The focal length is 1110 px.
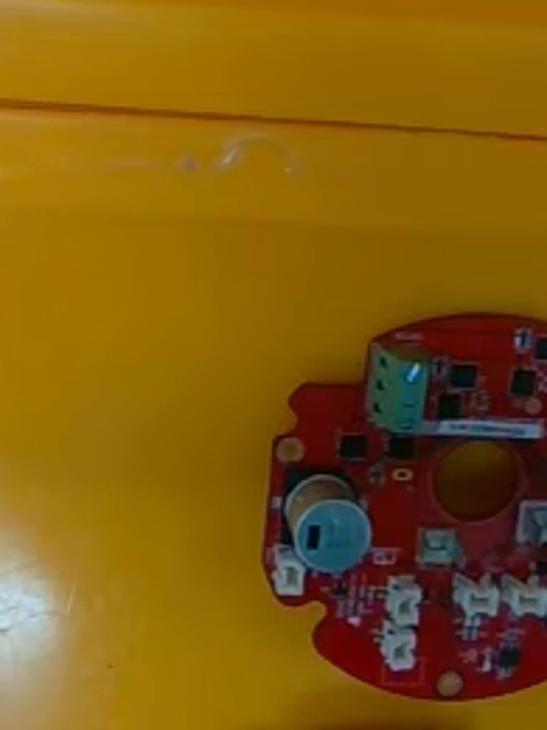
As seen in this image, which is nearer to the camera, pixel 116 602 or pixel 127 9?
pixel 127 9

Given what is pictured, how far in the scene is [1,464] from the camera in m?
0.245

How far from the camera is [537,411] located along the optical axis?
249 mm

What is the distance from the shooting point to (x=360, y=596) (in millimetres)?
255

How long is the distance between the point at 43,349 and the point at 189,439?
38 mm

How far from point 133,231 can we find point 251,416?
0.164ft

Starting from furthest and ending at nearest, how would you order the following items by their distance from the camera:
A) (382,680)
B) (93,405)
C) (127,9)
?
(382,680), (93,405), (127,9)

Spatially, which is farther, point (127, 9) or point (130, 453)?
point (130, 453)

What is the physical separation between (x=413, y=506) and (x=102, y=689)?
0.090m

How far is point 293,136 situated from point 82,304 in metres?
0.089

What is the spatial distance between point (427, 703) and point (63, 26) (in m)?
0.202

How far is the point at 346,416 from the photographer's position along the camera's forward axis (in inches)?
9.57

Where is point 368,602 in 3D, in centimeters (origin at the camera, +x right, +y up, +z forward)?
(2.1, -5.3, 25.5)

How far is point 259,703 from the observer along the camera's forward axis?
28.1 centimetres

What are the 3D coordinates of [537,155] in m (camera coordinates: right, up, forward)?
(0.038, 0.030, 0.160)

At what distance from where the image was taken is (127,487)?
0.822 ft

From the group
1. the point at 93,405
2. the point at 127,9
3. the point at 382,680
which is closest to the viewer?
the point at 127,9

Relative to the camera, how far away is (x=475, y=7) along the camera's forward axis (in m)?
0.181

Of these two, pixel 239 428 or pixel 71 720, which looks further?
pixel 71 720

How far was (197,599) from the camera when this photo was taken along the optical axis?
266 millimetres

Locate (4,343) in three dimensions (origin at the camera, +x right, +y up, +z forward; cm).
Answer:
(-5.8, 0.5, 23.3)

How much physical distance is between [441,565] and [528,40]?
0.445ft

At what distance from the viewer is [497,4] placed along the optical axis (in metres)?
0.189
